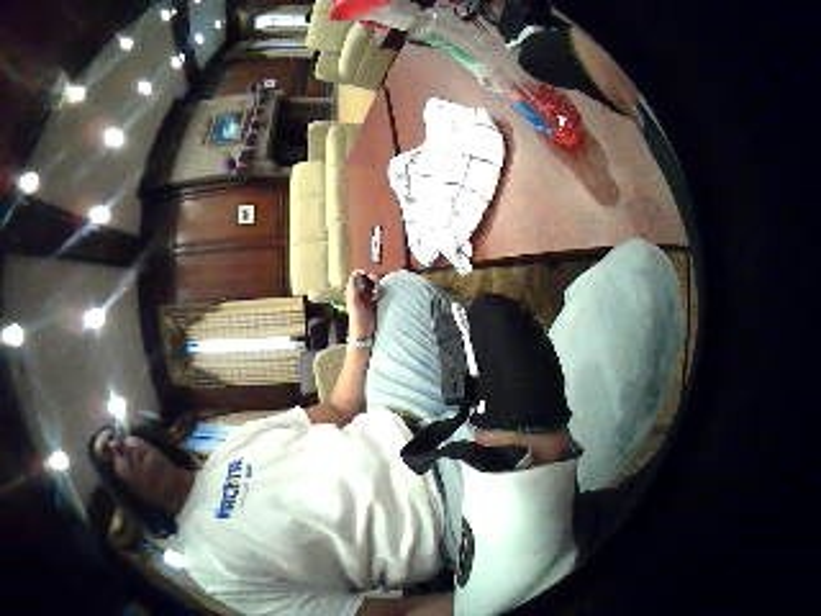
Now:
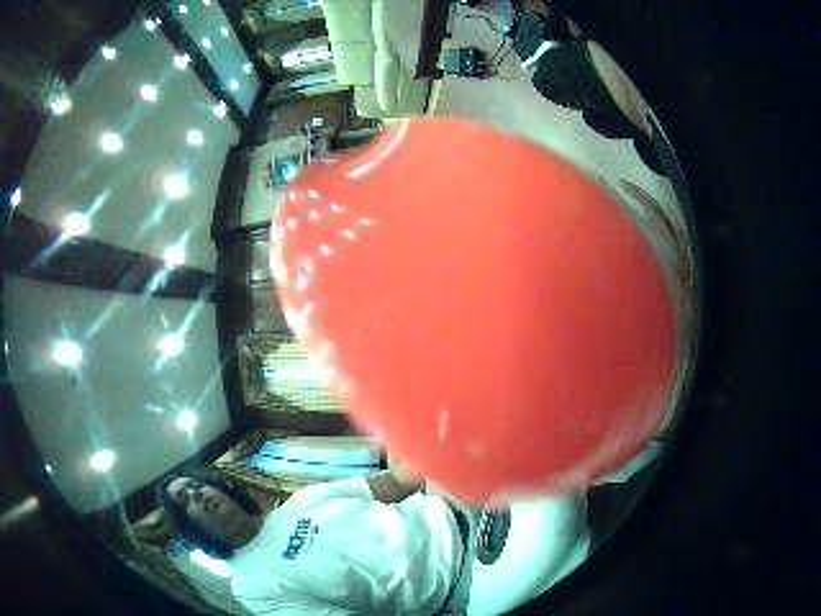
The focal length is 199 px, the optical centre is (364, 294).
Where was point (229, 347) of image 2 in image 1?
[151, 320]
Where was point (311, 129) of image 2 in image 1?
[262, 90]
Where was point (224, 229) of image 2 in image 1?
[149, 186]
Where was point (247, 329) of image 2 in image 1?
[169, 299]
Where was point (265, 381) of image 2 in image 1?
[190, 356]
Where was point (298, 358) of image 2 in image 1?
[224, 328]
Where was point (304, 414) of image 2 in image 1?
[233, 389]
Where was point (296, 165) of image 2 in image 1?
[237, 123]
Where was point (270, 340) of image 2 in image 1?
[195, 309]
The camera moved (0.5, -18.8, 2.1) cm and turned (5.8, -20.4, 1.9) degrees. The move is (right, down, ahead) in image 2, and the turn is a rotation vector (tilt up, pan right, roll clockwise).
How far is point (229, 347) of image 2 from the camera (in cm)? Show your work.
Same point in image 1: (151, 320)
Lens distortion: too large to triangulate
Depth ≈ 323.7 cm
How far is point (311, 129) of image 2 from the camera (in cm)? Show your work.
Same point in image 1: (262, 90)
Lens distortion: too large to triangulate
Depth ≈ 278.3 cm
